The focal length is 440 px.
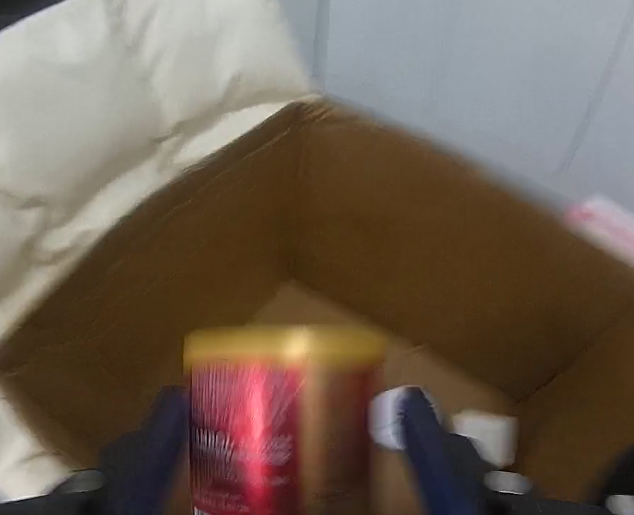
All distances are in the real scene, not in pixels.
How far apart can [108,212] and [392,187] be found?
0.793ft

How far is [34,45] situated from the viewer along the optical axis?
0.26m

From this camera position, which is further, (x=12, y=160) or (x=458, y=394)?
(x=458, y=394)

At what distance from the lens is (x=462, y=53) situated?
1157 millimetres

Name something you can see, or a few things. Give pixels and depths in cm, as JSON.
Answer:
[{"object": "gold lid", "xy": [285, 347], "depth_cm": 8.6}, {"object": "open cardboard box", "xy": [366, 205], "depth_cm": 34.3}, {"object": "cream cushioned chair", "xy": [12, 148], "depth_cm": 26.0}]

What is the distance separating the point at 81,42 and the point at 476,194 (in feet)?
1.08

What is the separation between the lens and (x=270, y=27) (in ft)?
1.30

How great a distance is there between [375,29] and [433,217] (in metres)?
1.18

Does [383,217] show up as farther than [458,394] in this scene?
No

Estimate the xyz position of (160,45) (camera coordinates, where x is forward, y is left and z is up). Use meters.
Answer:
(0.344, 0.138, 0.195)

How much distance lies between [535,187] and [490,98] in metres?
0.33

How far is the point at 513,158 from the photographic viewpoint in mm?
1289

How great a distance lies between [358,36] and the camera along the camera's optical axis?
130.6cm

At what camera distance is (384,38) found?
126.1 cm

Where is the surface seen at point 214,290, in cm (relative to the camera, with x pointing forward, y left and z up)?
(35.1, 8.4, -2.7)

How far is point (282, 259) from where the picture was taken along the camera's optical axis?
438mm

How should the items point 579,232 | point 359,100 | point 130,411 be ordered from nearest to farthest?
point 579,232 → point 130,411 → point 359,100

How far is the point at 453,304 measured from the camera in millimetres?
362
